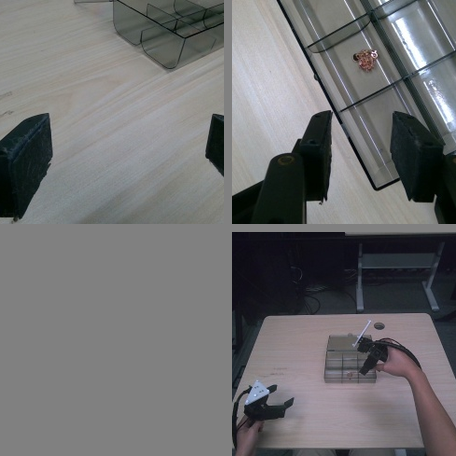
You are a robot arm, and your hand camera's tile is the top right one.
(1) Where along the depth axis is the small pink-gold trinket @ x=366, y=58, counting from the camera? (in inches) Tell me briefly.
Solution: The small pink-gold trinket @ x=366, y=58 is at a depth of 7.2 in.
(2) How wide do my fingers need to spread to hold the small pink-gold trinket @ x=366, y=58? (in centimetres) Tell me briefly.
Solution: The small pink-gold trinket @ x=366, y=58 has a width of 1.9 cm.
